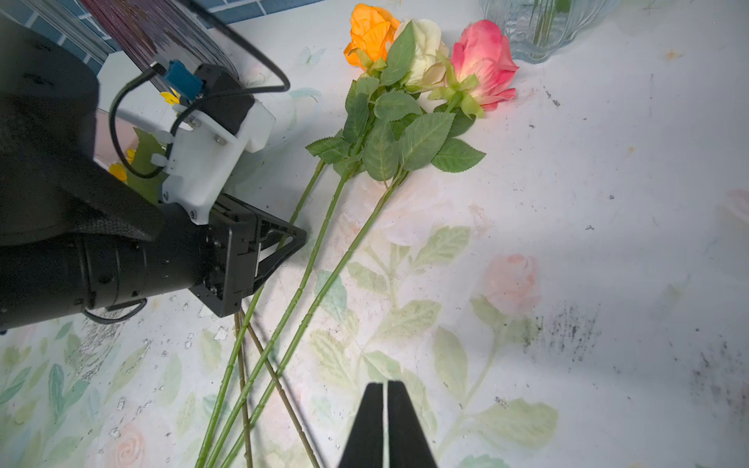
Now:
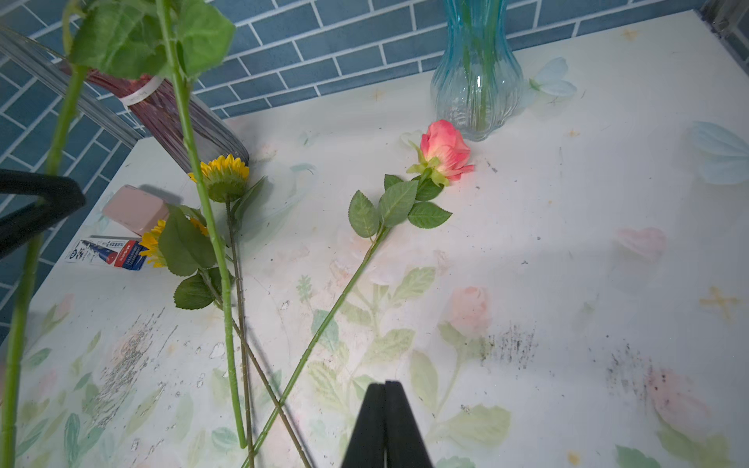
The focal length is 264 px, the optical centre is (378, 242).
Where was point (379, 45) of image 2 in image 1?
out of view
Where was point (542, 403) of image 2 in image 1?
[600, 404]
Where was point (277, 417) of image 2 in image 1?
[274, 390]
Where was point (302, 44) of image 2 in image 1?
out of view
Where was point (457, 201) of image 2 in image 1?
[503, 143]
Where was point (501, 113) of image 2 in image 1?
[576, 21]
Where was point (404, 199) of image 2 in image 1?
[433, 136]
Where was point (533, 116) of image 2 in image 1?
[616, 29]
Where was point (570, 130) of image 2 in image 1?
[669, 49]
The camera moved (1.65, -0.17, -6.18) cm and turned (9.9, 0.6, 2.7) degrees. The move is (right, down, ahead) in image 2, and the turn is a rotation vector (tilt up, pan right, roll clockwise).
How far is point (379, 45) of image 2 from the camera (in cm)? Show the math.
In image 1: out of view, so can't triangulate
Estimated depth ≈ 47.4 cm
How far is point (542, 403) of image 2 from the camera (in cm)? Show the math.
In image 1: (600, 404)
Lens distortion: small, but non-square pixels can throw off triangulation
Estimated depth ≈ 22.2 cm
